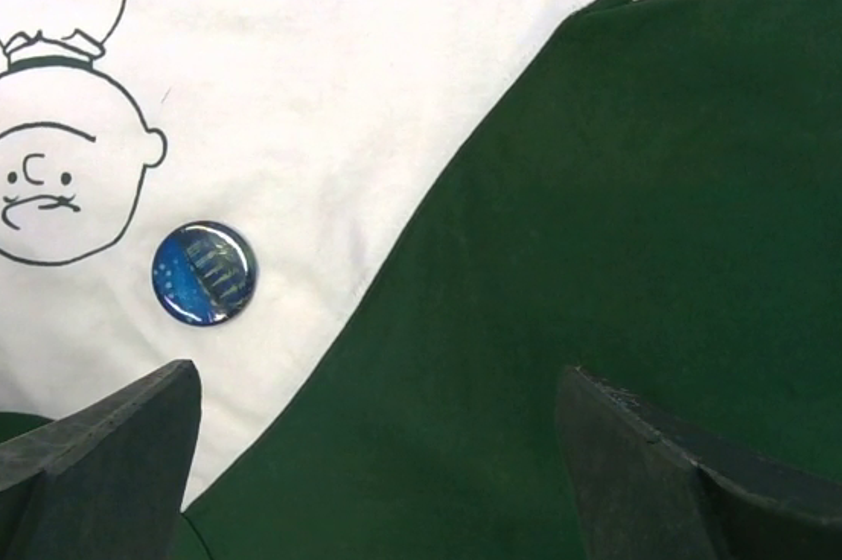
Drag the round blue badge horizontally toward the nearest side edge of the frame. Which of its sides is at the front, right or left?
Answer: left
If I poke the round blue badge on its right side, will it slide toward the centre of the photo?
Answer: no
